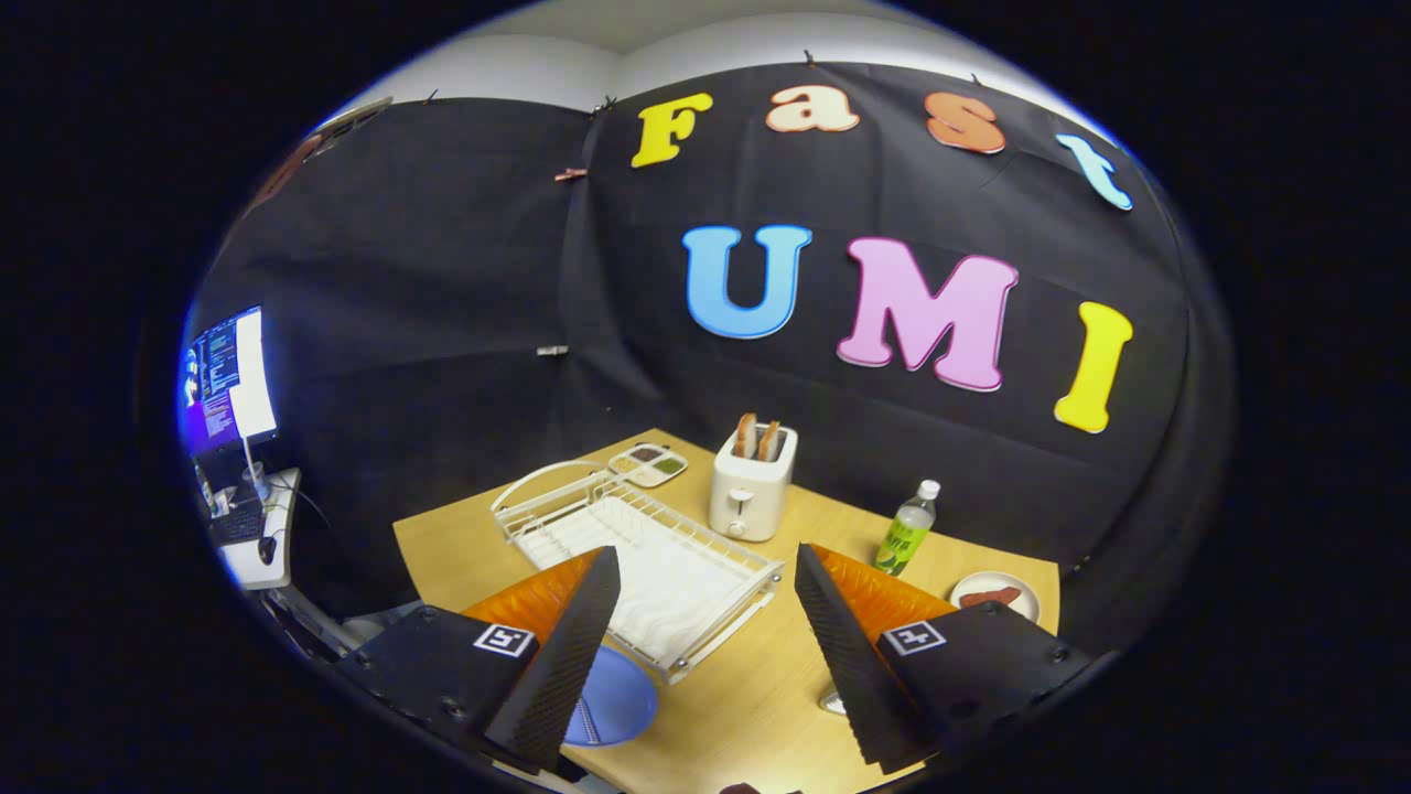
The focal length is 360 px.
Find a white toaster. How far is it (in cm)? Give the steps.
Pixel: (746, 481)
Edge pixels: (713, 474), (786, 487)
Span in pixels = √((786 - 713)² + (487 - 474)²) = 74 px
Actual span ≈ 11.7 cm
Depth = focal length × actual span / span in pixels = 360 × 11.7 / 74 = 56.9 cm
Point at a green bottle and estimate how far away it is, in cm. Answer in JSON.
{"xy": [913, 519], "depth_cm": 44.1}
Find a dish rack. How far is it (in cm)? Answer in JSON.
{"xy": [698, 582], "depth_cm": 48.4}
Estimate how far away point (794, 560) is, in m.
0.554
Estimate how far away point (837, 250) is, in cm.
63.3
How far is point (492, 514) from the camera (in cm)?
57.4
